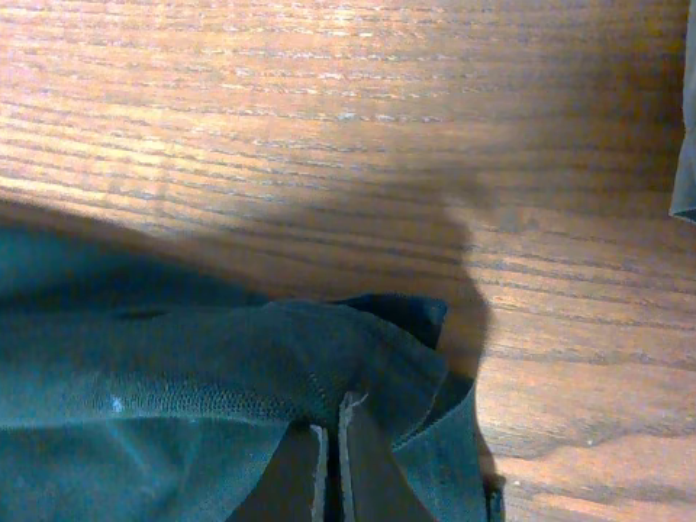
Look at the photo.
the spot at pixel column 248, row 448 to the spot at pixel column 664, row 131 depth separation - 3.0 centimeters.
